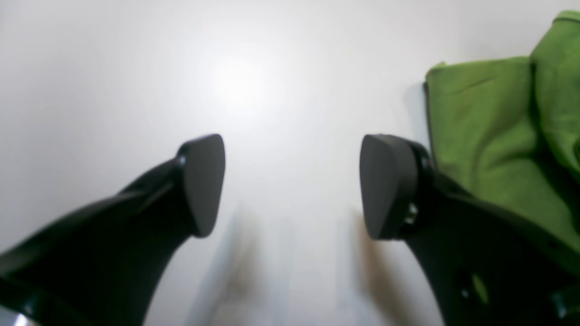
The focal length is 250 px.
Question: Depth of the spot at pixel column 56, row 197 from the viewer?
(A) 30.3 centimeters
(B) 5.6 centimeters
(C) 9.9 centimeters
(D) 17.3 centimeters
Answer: D

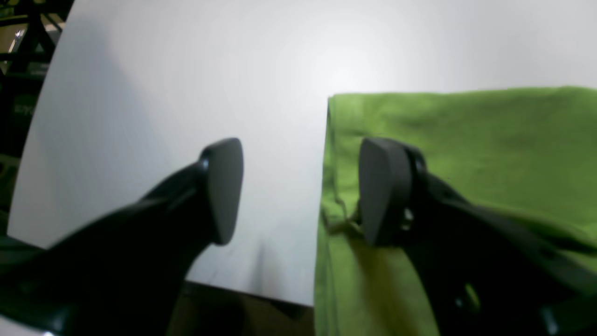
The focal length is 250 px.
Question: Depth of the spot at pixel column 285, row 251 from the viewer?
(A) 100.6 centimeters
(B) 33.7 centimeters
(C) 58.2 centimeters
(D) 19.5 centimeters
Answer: D

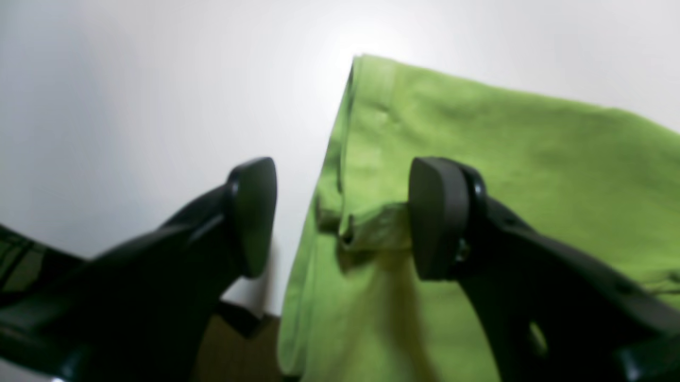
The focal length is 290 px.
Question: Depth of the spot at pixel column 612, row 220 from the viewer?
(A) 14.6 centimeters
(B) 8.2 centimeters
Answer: A

